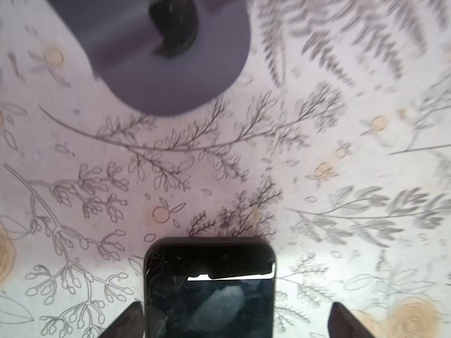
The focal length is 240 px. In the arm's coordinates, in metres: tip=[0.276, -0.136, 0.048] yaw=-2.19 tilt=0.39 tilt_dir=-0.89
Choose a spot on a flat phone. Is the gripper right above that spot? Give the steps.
Flat phone: pixel (209, 309)
Going straight down, the gripper lands at: (228, 274)
Error right in the image ≈ -0.010 m
Error up in the image ≈ -0.018 m
Image right, in the arm's axes = (cos(yaw), sin(yaw)) = (cos(-2.19), sin(-2.19)) = (-0.580, -0.814)
Image up, in the arm's axes = (-sin(yaw), cos(yaw)) = (0.814, -0.580)
Move = error right * image right + error up * image up = -0.010 * (-0.580, -0.814) + (-0.018) * (0.814, -0.580) = (-0.009, 0.019) m
Goal = tip + move = (0.276, -0.136) + (-0.009, 0.019) = (0.267, -0.117) m
Length of the move = sqrt((-0.009)^2 + 0.019^2) = 0.021 m
Lined up (within 0.02 m)? 0.021 >= 0.02, so no
